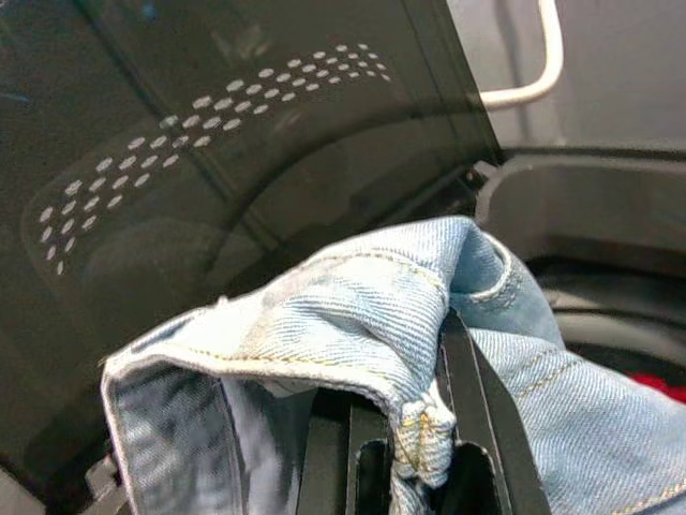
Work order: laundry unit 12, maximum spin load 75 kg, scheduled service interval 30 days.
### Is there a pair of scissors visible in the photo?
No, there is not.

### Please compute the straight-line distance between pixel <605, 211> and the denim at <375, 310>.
About 33.9 cm, straight-line.

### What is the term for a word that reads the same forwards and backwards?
A palindrome

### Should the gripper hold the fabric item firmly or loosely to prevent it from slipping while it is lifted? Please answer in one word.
Firmly

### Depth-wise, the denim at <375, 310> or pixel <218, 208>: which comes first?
The denim at <375, 310> is closest.

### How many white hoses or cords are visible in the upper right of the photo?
There is one white hose or cord visible.

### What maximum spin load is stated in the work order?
The stated maximum spin load is 75 kg.

